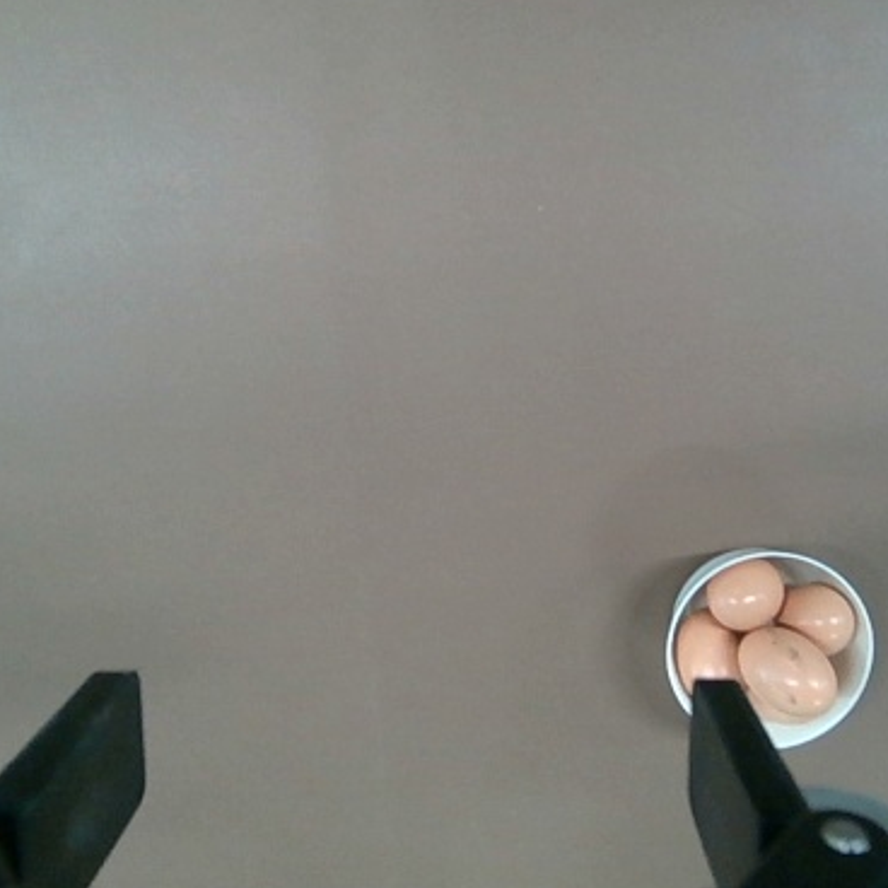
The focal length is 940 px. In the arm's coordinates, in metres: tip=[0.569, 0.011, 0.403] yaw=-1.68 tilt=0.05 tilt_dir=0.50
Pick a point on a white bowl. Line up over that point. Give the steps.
White bowl: pixel (799, 570)
Going straight down, the gripper lands at: (480, 404)
Error right in the picture ≈ 0.189 m
Error up in the picture ≈ -0.098 m
Picture right, in the arm's axes = (cos(yaw), sin(yaw)) = (cos(-1.68), sin(-1.68)) = (-0.109, -0.994)
Picture up, in the arm's axes = (-sin(yaw), cos(yaw)) = (0.994, -0.109)
Move = error right * picture right + error up * picture up = 0.189 * (-0.109, -0.994) + (-0.098) * (0.994, -0.109) = (-0.118, -0.177) m
New position = tip + move = (0.569, 0.011) + (-0.118, -0.177) = (0.451, -0.166) m
Length of the move = sqrt((-0.118)^2 + (-0.177)^2) = 0.213 m
Lined up already (within 0.02 m)? 0.213 >= 0.02, so no
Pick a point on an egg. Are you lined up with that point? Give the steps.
Egg: pixel (746, 594)
Going straight down, the gripper lands at: (480, 404)
Error right in the picture ≈ 0.151 m
Error up in the picture ≈ -0.105 m
Picture right, in the arm's axes = (cos(yaw), sin(yaw)) = (cos(-1.68), sin(-1.68)) = (-0.109, -0.994)
Picture up, in the arm's axes = (-sin(yaw), cos(yaw)) = (0.994, -0.109)
Move = error right * picture right + error up * picture up = 0.151 * (-0.109, -0.994) + (-0.105) * (0.994, -0.109) = (-0.121, -0.139) m
New position = tip + move = (0.569, 0.011) + (-0.121, -0.139) = (0.448, -0.128) m
Length of the move = sqrt((-0.121)^2 + (-0.139)^2) = 0.184 m
Lined up (within 0.02 m)? 0.184 >= 0.02, so no
